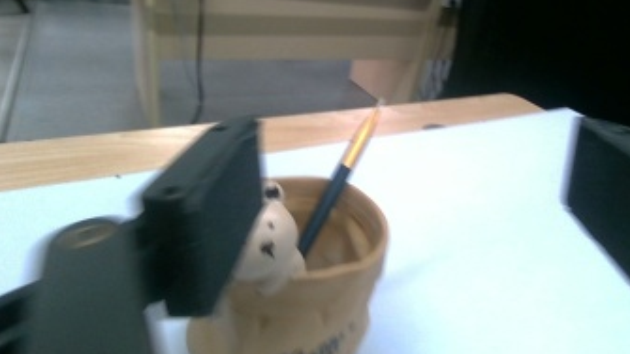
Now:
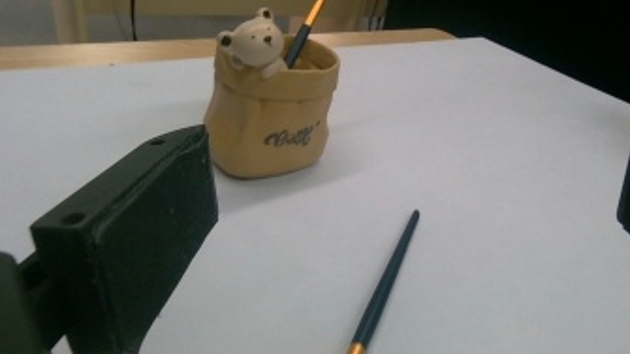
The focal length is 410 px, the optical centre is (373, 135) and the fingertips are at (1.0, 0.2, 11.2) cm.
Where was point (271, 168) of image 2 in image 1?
out of view
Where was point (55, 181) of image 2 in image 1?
out of view
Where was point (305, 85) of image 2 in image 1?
[330, 291]
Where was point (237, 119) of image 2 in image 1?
[229, 341]
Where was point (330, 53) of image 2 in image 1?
[375, 214]
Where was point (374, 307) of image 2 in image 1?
out of view
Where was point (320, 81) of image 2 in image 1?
[355, 281]
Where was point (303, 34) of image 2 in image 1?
[337, 187]
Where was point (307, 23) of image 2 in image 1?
[346, 164]
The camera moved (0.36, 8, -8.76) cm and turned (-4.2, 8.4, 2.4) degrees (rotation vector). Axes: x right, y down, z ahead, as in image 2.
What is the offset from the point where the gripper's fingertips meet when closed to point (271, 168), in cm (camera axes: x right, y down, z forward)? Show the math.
Same point in image 1: out of view, so can't triangulate
Depth by eye ~ 26.3 cm
Right of the camera = (x - centre x) * depth / focal length = (271 - 373) * 26.3 / 410 = -6.5 cm
Down from the camera = (y - centre y) * depth / focal length = (168 - 135) * 26.3 / 410 = 2.1 cm
From the fingertips = (right, down, depth) - fingertips = (-6.5, 2.1, 26.3) - (1.0, 0.2, 11.2) = (-7.5, 1.9, 15.1) cm
Between the fingers? no
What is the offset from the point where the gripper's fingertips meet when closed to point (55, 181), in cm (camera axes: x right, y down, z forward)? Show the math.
Same point in image 1: out of view, so can't triangulate
Depth by eye ~ 22.6 cm
Right of the camera ~ -17.8 cm
Down from the camera ~ 2.6 cm
From the fingertips = (right, down, depth) - fingertips = (-17.8, 2.6, 22.6) - (1.0, 0.2, 11.2) = (-18.8, 2.4, 11.4) cm
Between the fingers? no
